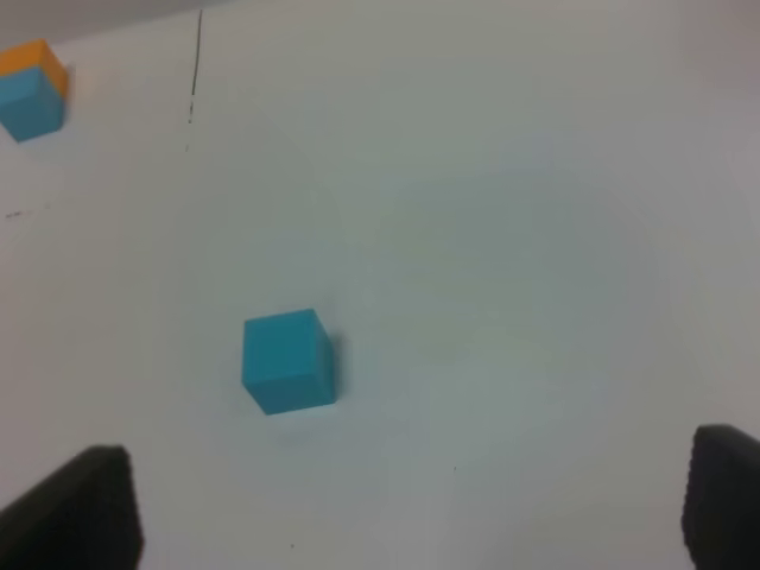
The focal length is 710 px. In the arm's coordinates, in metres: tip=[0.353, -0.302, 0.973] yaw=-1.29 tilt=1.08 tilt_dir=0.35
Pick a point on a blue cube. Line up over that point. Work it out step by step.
Blue cube: at (285, 359)
Spot straight below the gripper: below the image
Gap right in the image ≈ -0.082 m
Gap up in the image ≈ 0.165 m
Image right, in the arm's axes = (cos(yaw), sin(yaw)) = (cos(-1.29), sin(-1.29)) = (0.277, -0.961)
Image up, in the arm's axes = (-sin(yaw), cos(yaw)) = (0.961, 0.277)
Move = gap right · image right + gap up · image up = -0.082 · (0.277, -0.961) + 0.165 · (0.961, 0.277) = (0.136, 0.125) m
Goal = tip + move = (0.353, -0.302) + (0.136, 0.125) = (0.489, -0.177) m
Distance to move = √(0.136² + 0.125²) = 0.185 m
Lined up already (within 0.02 m)? 0.185 ≥ 0.02, so no
